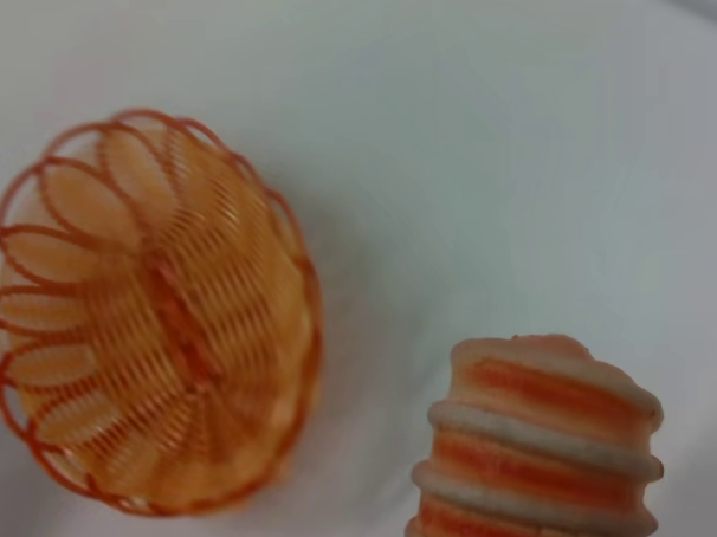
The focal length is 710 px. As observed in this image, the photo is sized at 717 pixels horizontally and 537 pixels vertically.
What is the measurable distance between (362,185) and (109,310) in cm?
13.4

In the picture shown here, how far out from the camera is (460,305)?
32.1 cm

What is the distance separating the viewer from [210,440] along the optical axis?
30.0 cm

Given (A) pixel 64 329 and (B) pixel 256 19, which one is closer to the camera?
(A) pixel 64 329

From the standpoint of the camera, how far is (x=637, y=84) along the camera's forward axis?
355 millimetres

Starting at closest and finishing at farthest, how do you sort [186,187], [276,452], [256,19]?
1. [276,452]
2. [186,187]
3. [256,19]

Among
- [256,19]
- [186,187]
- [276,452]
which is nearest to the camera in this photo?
[276,452]

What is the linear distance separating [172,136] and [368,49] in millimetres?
119

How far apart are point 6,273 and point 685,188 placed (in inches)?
12.27

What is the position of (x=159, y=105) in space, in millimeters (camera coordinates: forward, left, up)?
(402, 111, 90)

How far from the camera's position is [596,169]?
0.339 meters

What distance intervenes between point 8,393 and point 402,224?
7.90 inches

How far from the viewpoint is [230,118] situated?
0.389 m

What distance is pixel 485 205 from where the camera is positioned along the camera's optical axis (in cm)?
34.1

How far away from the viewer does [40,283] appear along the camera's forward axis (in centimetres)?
33.2

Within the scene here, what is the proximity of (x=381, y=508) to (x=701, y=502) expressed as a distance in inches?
4.78

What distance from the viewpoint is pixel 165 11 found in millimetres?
434

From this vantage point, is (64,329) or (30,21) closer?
(64,329)

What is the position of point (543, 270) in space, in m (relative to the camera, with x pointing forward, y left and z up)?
(0.322, -0.083, -0.001)

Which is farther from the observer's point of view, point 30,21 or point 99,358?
point 30,21

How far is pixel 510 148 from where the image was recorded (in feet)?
1.155

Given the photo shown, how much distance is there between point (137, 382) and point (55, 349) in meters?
0.038

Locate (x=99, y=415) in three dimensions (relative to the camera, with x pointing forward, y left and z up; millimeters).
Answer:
(301, 108, -62)
